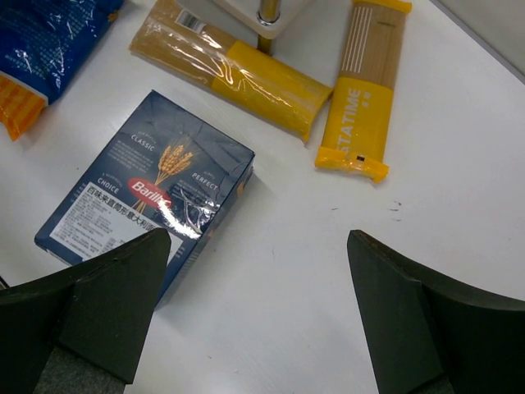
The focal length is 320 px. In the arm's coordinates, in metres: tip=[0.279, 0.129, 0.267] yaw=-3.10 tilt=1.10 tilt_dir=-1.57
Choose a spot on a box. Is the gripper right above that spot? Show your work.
Box: pixel (170, 172)
Where the gripper would land: (247, 257)
Gap right in the image ≈ -0.084 m
Gap up in the image ≈ 0.084 m
Image right, in the arm's axes = (cos(yaw), sin(yaw)) = (cos(-3.10), sin(-3.10)) = (-0.999, -0.042)
Image up, in the arm's axes = (-sin(yaw), cos(yaw)) = (0.042, -0.999)
Move = gap right × image right + gap up × image up = -0.084 × (-0.999, -0.042) + 0.084 × (0.042, -0.999) = (0.087, -0.080) m
Goal = tip + move = (0.279, 0.129) + (0.087, -0.080) = (0.366, 0.049) m
Distance to move = √(0.087² + (-0.080)²) = 0.118 m
Lined up (within 0.02 m)? 0.118 ≥ 0.02, so no
